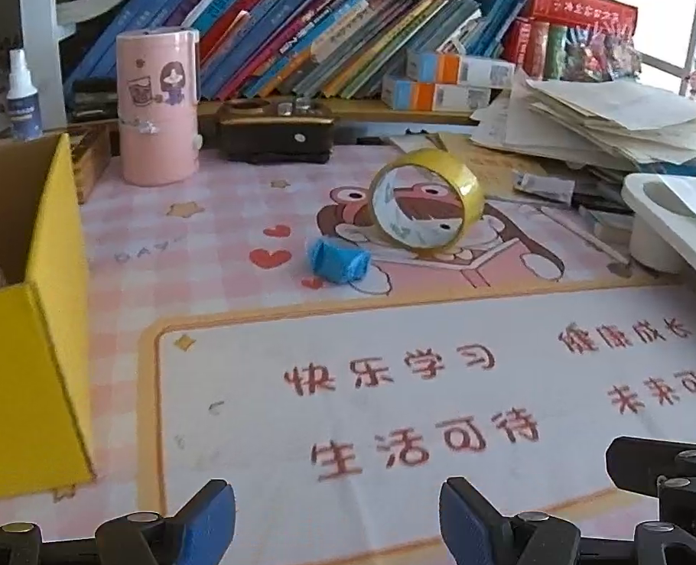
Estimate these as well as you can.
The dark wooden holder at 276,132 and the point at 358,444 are 0.425 m apart.
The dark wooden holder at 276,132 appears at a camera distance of 0.622 m.
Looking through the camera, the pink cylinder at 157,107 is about 0.530 m away.
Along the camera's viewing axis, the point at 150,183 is 0.569 m out.
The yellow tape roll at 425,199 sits 0.585 m from the camera.
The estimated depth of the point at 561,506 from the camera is 0.264 m.
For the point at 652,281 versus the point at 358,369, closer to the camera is the point at 358,369.
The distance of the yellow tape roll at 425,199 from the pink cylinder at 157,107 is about 0.287 m.
